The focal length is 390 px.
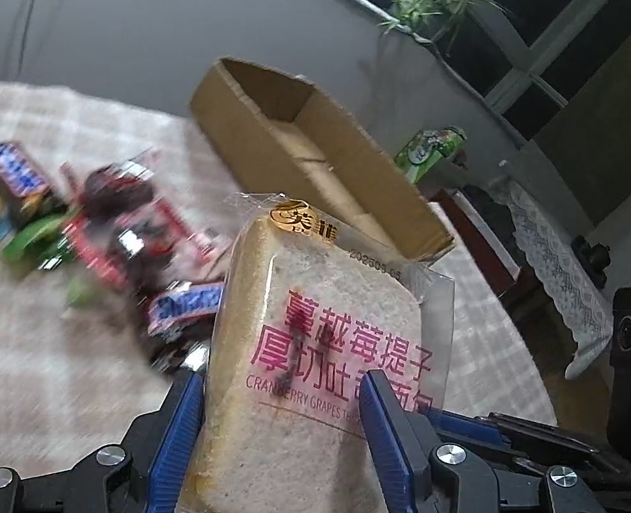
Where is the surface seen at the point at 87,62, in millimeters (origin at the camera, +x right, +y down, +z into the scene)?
(-392, -351, 548)

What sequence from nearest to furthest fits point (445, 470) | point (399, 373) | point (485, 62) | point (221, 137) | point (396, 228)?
1. point (445, 470)
2. point (399, 373)
3. point (221, 137)
4. point (396, 228)
5. point (485, 62)

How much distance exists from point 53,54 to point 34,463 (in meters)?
0.679

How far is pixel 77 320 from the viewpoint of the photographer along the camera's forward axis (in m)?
0.163

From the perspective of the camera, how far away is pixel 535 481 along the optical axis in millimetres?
68

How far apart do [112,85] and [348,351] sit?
0.704 meters

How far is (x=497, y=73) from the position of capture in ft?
6.159

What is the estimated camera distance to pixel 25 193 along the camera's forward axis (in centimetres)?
16.4

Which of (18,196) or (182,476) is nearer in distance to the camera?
(182,476)

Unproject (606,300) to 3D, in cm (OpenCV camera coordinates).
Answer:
(111.1, 14.6, 119.0)

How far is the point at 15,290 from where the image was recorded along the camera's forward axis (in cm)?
14.9

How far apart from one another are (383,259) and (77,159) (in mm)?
211

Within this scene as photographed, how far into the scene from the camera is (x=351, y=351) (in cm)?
12.5

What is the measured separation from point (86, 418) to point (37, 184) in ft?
0.417

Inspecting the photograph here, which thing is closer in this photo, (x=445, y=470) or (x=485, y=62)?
(x=445, y=470)

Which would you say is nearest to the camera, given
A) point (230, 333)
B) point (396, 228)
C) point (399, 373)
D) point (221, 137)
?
point (230, 333)

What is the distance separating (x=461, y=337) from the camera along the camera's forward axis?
0.386m

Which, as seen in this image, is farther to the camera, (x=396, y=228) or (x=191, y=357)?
(x=396, y=228)

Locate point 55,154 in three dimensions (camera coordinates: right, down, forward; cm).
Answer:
(-17.1, -7.2, 21.6)

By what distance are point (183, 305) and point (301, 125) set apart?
13.07 inches

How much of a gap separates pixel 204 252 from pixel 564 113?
50.34 inches

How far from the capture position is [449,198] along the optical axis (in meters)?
0.926

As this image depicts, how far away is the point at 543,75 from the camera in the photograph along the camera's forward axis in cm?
184.5
